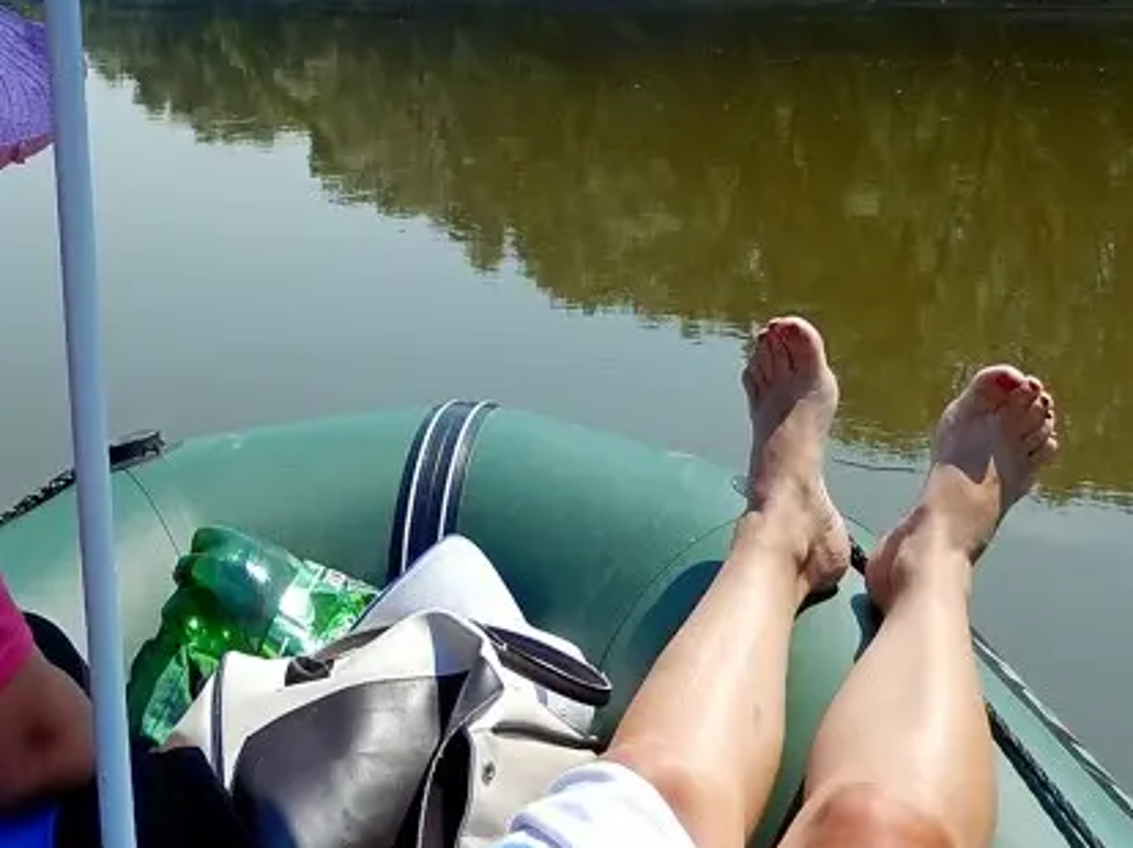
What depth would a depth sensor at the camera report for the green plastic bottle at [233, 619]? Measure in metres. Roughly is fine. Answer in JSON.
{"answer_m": 2.5}
